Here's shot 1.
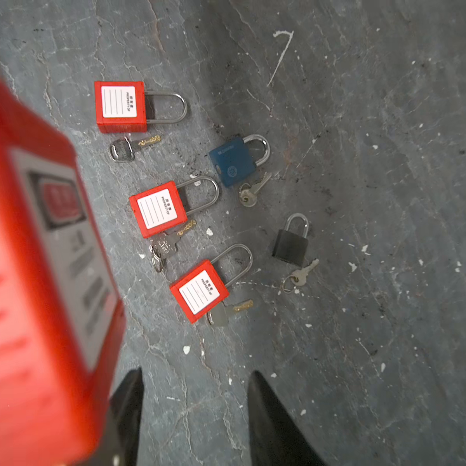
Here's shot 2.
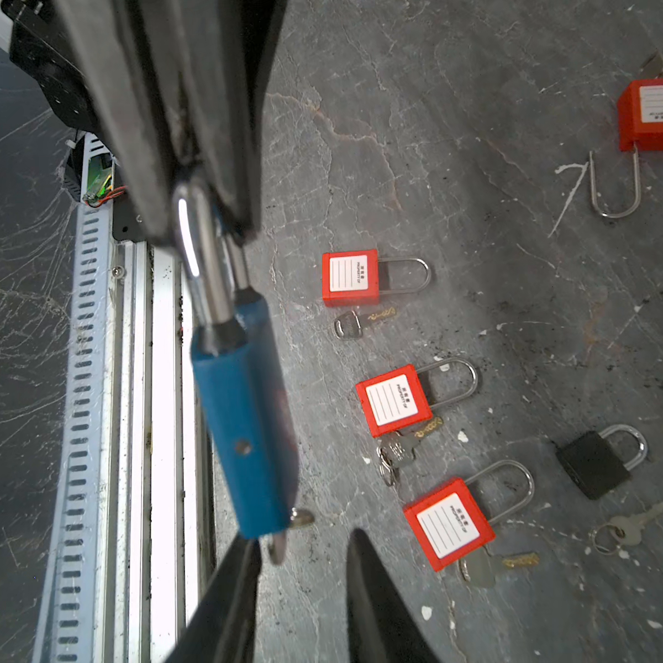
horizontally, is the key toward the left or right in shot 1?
Left
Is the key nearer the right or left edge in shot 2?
Right
